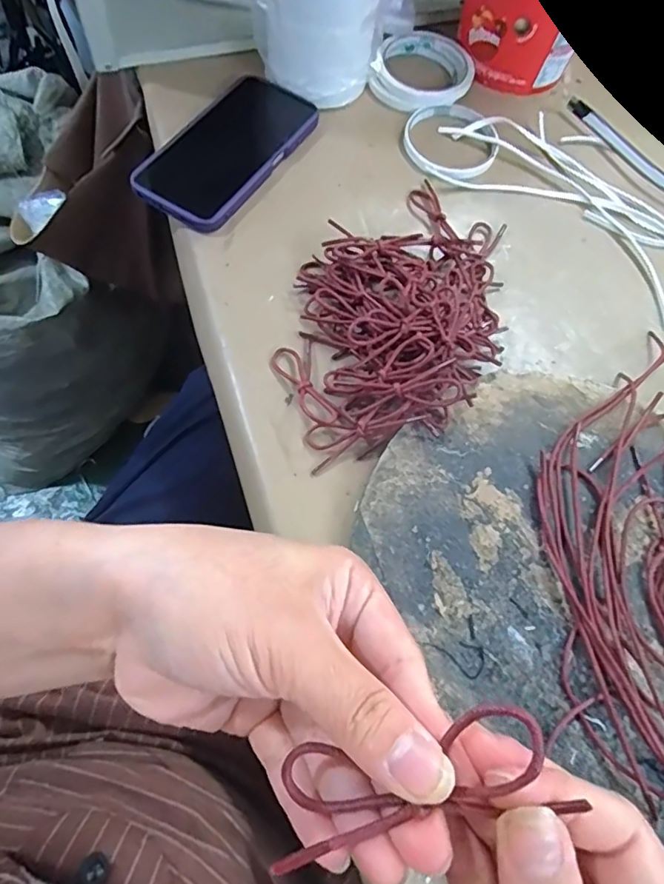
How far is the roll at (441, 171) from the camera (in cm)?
47.1
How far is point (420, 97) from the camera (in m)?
0.487
